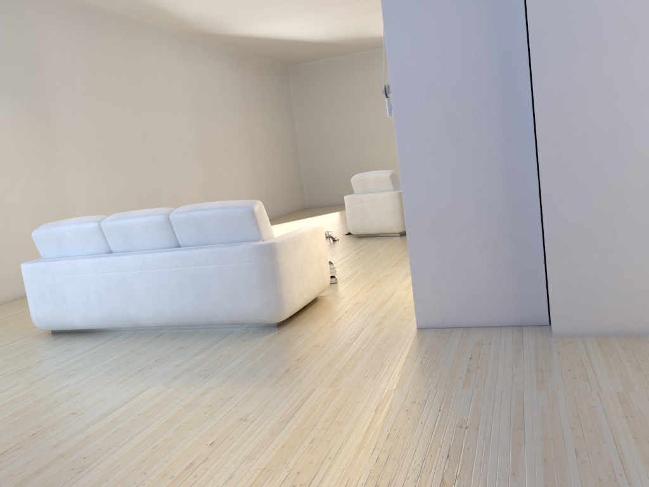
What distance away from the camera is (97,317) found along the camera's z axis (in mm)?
4008

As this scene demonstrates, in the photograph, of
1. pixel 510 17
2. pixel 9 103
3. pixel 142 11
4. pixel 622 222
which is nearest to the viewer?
pixel 622 222

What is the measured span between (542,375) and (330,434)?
3.14ft

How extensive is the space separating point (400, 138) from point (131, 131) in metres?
6.12

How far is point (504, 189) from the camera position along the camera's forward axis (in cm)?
297

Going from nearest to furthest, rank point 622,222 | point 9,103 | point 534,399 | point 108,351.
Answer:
point 534,399 → point 622,222 → point 108,351 → point 9,103

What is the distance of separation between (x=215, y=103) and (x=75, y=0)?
3.48m

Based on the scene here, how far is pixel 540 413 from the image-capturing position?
2057 mm

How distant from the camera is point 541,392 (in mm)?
2227

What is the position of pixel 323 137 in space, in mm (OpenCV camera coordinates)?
(-24, -2656, 14063)

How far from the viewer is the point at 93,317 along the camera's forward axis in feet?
13.2

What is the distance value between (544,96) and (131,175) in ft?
21.9

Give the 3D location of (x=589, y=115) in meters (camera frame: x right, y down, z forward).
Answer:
(1.23, -0.59, 2.61)

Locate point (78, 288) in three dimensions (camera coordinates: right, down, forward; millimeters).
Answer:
(-1755, 319, 4017)

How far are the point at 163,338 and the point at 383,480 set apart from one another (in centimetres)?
237

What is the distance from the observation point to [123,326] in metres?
3.99

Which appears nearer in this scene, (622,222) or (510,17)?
(622,222)

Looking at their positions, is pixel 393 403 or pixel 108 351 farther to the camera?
pixel 108 351

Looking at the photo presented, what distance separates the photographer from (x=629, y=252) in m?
2.65

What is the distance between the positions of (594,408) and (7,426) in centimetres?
252

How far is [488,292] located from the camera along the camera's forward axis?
3.09 meters

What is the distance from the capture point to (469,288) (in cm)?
312

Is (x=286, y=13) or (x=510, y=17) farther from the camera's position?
(x=286, y=13)
